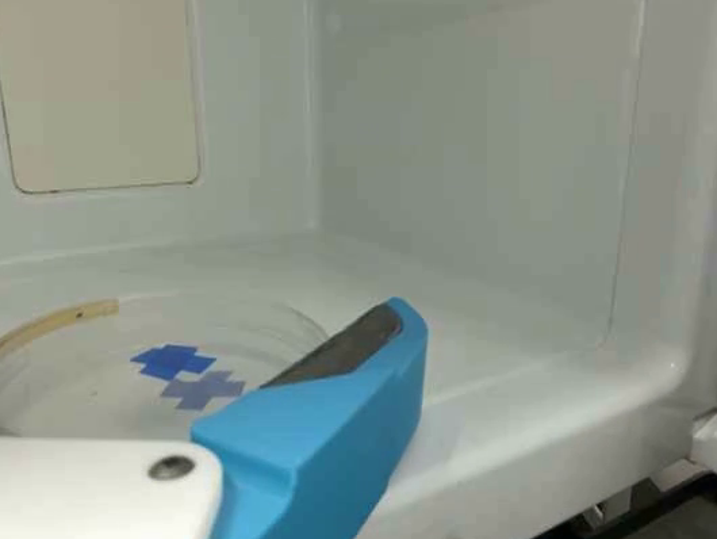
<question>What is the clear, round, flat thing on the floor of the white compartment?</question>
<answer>a glass turntable plate</answer>
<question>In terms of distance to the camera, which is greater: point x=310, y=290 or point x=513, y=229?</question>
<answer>point x=310, y=290</answer>
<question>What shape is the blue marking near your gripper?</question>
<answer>cross</answer>
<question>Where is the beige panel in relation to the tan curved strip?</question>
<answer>The beige panel is on the wall above the tan curved strip.</answer>
